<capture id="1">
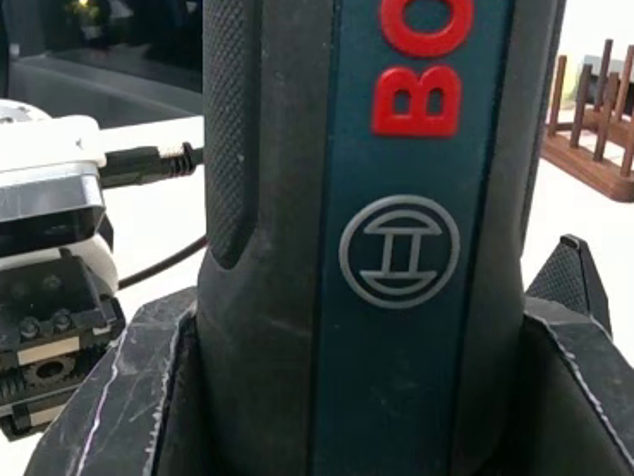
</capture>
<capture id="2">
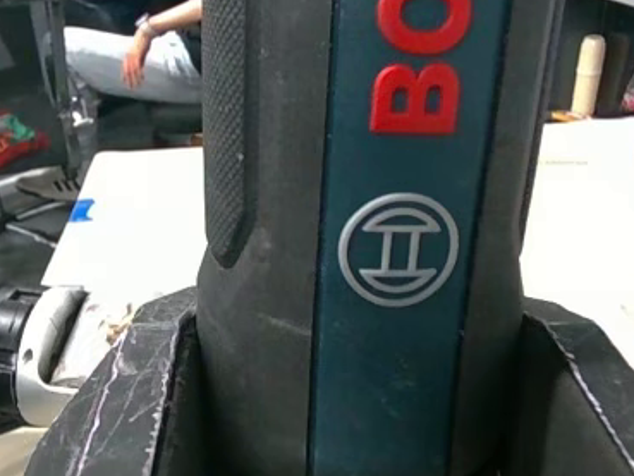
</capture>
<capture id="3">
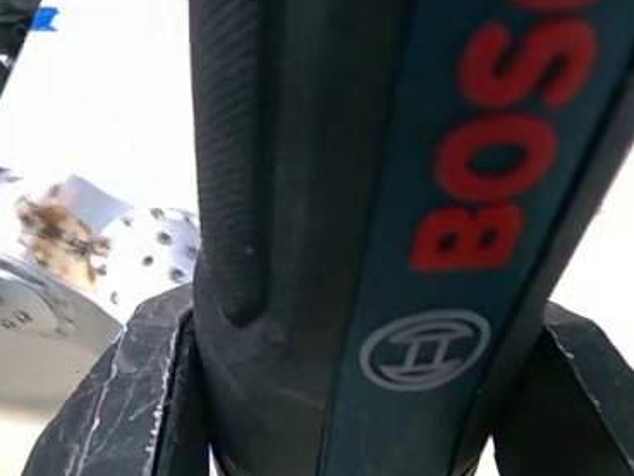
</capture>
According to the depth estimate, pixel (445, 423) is 7.1 cm from the camera.
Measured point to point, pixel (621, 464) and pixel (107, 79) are 49.8 cm apart.
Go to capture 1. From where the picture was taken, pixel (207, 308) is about 7.3 cm away.
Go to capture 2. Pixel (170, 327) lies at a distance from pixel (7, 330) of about 21.8 cm.
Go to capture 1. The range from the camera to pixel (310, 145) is 6.1 cm.
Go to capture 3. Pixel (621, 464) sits 6.1 cm from the camera.
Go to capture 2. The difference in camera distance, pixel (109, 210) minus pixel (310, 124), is 53.1 cm.
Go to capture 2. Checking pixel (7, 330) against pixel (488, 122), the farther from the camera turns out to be pixel (7, 330).
